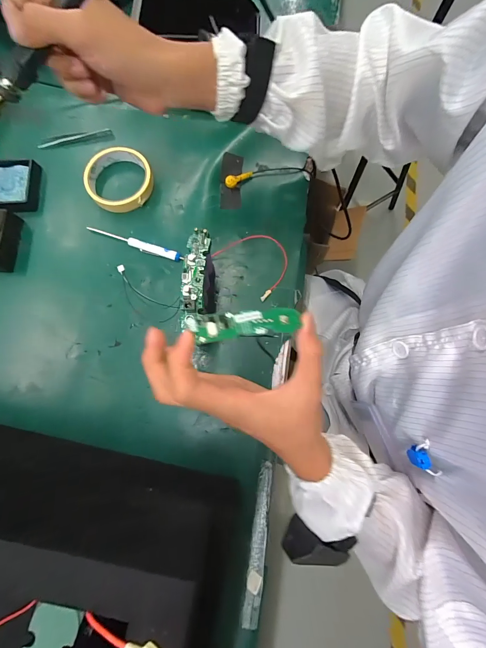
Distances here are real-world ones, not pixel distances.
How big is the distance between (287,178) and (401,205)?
3.187 feet

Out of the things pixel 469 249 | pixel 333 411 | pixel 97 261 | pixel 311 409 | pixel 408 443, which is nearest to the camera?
pixel 311 409

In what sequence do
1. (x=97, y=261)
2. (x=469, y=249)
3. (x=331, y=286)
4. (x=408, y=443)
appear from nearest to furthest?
(x=469, y=249) < (x=408, y=443) < (x=97, y=261) < (x=331, y=286)

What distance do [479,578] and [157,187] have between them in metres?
0.523

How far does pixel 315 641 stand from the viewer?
1.229 meters

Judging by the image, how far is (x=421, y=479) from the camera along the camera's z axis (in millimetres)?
289

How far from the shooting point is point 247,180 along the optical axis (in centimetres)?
43.8

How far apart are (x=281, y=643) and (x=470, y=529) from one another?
146.6cm

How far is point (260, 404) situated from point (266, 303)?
0.202 meters

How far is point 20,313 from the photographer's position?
404 mm

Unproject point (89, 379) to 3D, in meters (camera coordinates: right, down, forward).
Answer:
(-0.188, 0.067, 0.377)

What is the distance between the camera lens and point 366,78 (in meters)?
0.296

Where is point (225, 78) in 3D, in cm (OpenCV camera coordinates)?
(-1.5, -21.7, 27.3)

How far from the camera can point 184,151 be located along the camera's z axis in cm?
44.9

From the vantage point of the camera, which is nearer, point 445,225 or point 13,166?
point 445,225

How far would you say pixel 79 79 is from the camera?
0.855 ft

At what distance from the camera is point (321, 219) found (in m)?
1.049

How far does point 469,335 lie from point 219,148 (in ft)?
1.349

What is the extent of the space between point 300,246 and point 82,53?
0.291 metres

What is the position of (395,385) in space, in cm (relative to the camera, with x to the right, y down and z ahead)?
(17.3, 6.9, 34.9)

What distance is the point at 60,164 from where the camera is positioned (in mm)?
451

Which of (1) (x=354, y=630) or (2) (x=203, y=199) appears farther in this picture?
(1) (x=354, y=630)
